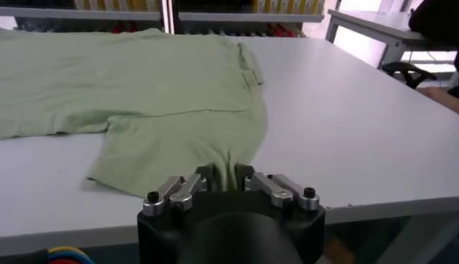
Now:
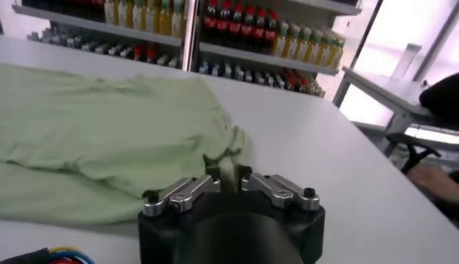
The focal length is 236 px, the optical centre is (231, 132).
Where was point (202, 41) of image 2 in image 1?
[181, 11]
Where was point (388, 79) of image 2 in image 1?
[375, 14]
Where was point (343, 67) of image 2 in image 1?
[329, 10]
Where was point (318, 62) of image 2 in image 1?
[301, 10]
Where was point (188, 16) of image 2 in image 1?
out of view
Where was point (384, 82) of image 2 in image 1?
[372, 17]
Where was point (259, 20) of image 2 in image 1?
out of view
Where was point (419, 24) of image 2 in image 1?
out of view
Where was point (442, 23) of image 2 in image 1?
out of view
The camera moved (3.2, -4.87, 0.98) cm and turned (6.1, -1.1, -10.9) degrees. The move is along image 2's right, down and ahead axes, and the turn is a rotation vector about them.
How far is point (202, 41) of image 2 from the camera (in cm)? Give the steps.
Match in image 1: (181, 11)
Lens distortion: small
Corrected for the turn = (181, 11) rotated by (-6.1, 1.1, 10.9) degrees = (208, 35)
Parallax in x = 208 - 202 = 6 px, too small to triangulate
Depth by eye ≈ 135.5 cm
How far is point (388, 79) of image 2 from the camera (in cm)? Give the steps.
Match in image 1: (375, 14)
Lens distortion: small
Corrected for the turn = (375, 14) rotated by (-6.1, 1.1, 10.9) degrees = (392, 71)
Parallax in y = 71 - 79 = -8 px, too small to triangulate
Depth by eye ≈ 119.4 cm
